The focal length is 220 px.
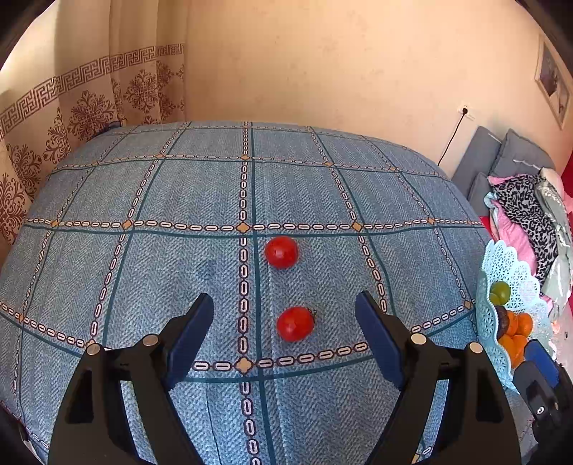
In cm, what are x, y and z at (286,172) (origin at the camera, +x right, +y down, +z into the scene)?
(0.3, -8.5, 28.5)

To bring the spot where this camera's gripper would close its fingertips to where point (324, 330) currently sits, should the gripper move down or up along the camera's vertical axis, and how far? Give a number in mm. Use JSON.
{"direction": "down", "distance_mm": 41}

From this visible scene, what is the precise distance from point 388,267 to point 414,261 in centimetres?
4.4

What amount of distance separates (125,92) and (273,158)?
0.56 meters

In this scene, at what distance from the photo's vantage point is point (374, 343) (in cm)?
8.5

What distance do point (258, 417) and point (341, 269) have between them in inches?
5.83

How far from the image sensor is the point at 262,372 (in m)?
0.14

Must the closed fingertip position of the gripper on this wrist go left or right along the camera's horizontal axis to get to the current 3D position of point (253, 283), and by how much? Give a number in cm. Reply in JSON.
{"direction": "left", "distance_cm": 2.6}

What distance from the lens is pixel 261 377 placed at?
133 millimetres

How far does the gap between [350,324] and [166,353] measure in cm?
14.7

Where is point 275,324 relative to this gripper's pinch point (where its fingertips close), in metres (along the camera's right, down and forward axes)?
(-0.007, 0.034, 0.030)

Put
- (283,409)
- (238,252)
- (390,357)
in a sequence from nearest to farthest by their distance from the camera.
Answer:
1. (390,357)
2. (283,409)
3. (238,252)

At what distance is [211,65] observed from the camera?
0.71 m

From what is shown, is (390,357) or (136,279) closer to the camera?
(390,357)

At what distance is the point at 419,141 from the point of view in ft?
3.35

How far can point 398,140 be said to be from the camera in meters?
1.03

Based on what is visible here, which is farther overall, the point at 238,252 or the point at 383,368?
the point at 238,252

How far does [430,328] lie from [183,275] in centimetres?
23.9

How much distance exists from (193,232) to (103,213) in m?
0.12

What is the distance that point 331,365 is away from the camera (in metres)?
0.14

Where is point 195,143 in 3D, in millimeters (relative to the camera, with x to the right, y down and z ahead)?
(-139, -145, 305)

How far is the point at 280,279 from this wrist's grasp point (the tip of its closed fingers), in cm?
5.7

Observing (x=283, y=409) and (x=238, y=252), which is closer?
(x=283, y=409)

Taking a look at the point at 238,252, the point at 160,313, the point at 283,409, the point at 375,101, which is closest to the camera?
the point at 283,409

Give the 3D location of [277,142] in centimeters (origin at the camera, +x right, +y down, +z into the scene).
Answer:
(-1.1, -15.7, 34.7)

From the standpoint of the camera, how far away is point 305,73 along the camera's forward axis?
0.78 metres

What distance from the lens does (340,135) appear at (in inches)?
16.42
